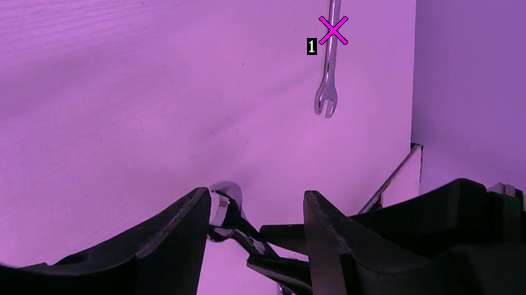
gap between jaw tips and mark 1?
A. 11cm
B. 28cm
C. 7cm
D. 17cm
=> B
